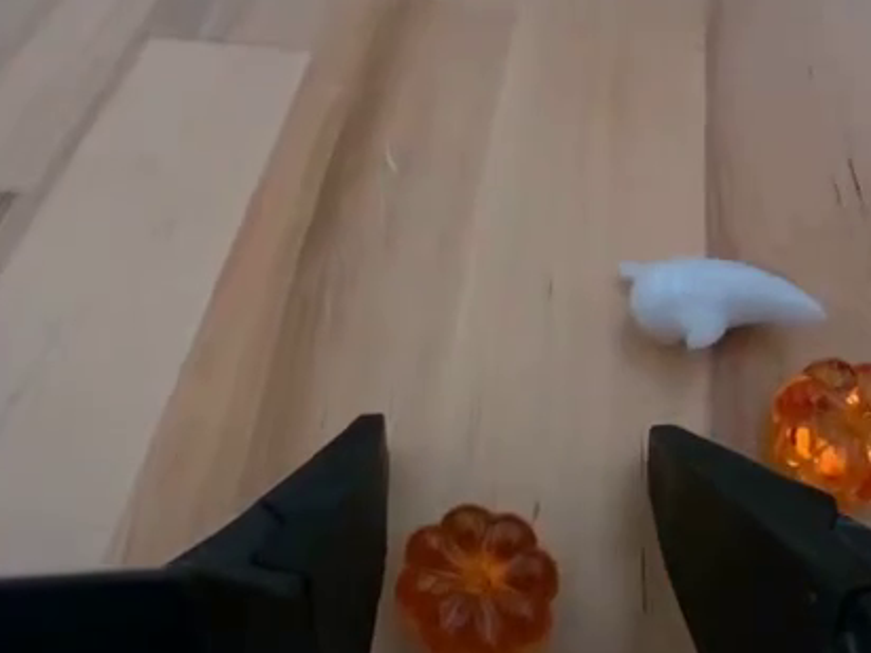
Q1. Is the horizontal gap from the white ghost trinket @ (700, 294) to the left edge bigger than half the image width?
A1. Yes.

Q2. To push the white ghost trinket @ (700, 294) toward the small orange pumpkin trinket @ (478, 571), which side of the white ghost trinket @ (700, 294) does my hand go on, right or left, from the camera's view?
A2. Right.

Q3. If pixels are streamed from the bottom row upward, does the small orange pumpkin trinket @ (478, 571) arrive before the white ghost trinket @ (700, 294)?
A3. Yes.

